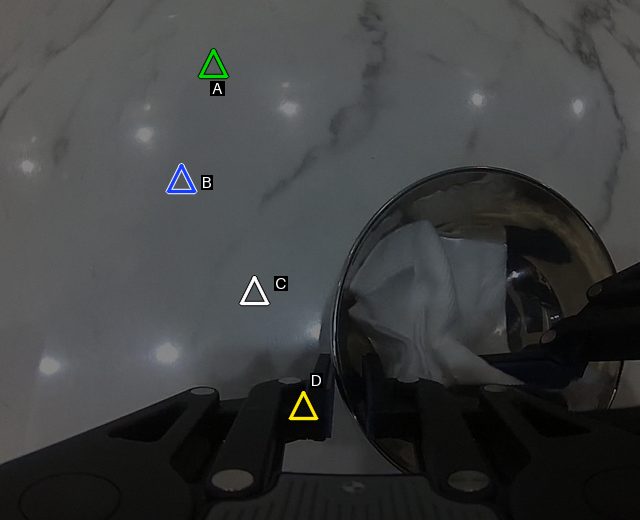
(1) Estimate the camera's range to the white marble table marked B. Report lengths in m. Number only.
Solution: 0.221
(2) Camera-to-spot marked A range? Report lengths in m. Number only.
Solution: 0.241
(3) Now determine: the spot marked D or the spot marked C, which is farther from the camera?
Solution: spot marked C
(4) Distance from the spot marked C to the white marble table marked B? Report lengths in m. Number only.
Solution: 0.079
